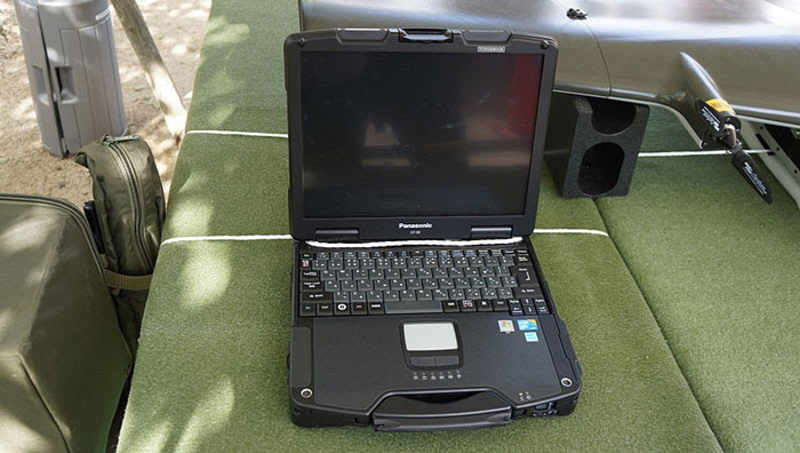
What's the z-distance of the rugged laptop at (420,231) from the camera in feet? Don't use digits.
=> Five feet
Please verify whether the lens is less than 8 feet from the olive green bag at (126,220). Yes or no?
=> Yes
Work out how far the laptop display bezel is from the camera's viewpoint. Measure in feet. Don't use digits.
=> Four feet
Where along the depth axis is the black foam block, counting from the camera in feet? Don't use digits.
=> Five feet
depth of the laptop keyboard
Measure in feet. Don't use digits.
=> Four feet
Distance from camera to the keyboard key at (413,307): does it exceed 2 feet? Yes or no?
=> Yes
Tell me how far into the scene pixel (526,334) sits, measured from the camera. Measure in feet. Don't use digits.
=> Four feet
